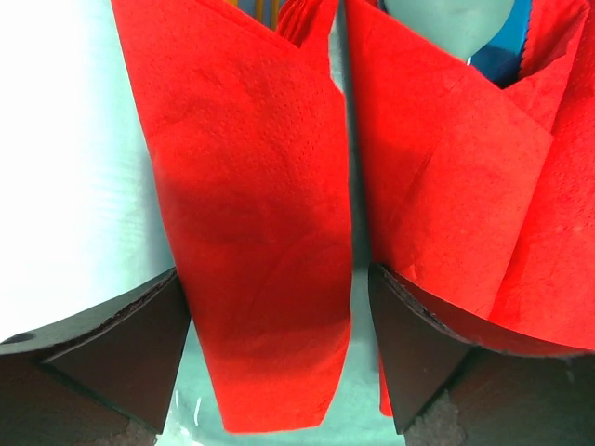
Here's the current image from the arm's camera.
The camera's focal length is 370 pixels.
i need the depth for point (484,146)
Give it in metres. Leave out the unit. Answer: 0.120
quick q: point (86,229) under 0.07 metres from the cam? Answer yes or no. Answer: No.
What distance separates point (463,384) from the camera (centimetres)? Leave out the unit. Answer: 6.7
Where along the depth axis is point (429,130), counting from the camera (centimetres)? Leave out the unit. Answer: 11.5
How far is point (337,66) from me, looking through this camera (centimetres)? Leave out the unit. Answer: 12.7
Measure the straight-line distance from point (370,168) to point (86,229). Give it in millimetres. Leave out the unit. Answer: 113
